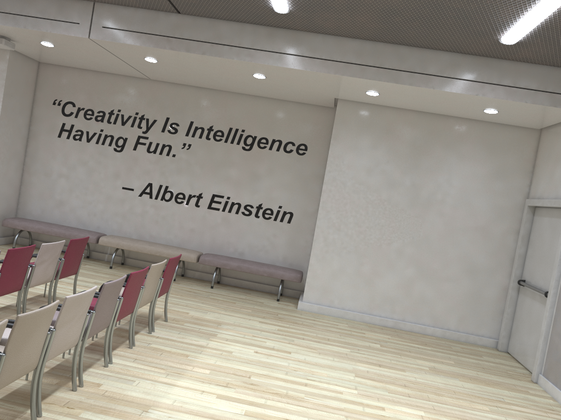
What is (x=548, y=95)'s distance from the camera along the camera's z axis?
6098 mm

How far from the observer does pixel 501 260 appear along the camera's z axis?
769cm

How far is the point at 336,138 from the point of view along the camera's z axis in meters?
7.89

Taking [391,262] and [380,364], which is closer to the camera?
[380,364]

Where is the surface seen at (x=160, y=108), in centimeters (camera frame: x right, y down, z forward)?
(-224, -191, 905)

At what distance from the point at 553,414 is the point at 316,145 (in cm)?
541

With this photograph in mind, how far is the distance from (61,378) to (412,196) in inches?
223

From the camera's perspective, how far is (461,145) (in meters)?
7.70

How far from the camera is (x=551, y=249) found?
21.9 feet

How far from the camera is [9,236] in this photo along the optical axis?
9.28 m

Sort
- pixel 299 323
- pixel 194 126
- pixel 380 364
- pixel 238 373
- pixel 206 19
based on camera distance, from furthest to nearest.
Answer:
pixel 194 126 > pixel 299 323 > pixel 206 19 > pixel 380 364 > pixel 238 373

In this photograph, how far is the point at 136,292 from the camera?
4838 mm

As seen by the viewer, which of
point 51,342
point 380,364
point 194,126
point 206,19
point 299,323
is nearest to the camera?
point 51,342

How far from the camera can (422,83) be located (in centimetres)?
625

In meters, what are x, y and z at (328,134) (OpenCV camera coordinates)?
(0.86, -1.37, 8.75)

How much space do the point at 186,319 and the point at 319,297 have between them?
2.46 meters

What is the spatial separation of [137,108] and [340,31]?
14.9 feet

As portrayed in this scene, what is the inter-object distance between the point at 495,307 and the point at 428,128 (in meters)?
3.03

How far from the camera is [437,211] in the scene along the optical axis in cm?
777

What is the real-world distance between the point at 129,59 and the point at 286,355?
16.8 ft

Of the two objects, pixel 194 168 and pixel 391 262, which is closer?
pixel 391 262

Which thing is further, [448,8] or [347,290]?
[347,290]

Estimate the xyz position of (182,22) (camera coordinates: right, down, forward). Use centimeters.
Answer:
(-132, -253, 654)
